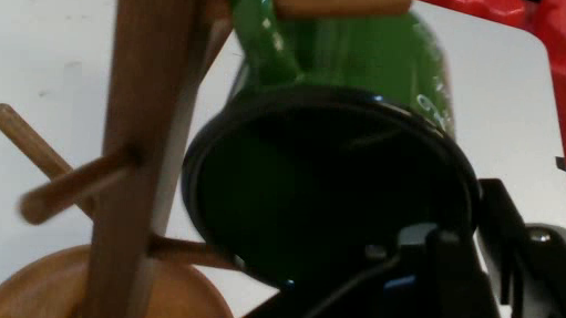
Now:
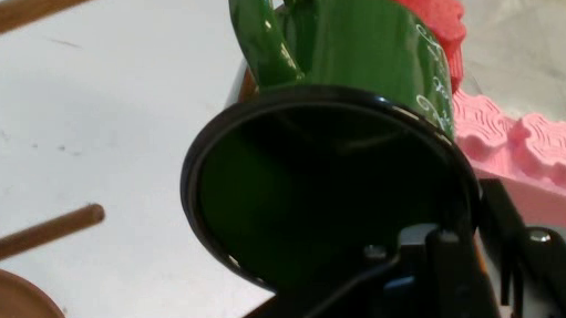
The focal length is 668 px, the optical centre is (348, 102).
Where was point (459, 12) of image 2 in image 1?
out of view
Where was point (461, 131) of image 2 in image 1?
out of view
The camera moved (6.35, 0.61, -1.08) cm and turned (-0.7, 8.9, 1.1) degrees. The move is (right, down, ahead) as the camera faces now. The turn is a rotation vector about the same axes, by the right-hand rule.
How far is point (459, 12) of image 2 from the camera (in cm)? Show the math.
Match in image 1: out of view, so can't triangulate
Depth ≈ 93.7 cm
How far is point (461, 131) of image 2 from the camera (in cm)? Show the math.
Match in image 1: out of view, so can't triangulate
Depth ≈ 102.9 cm
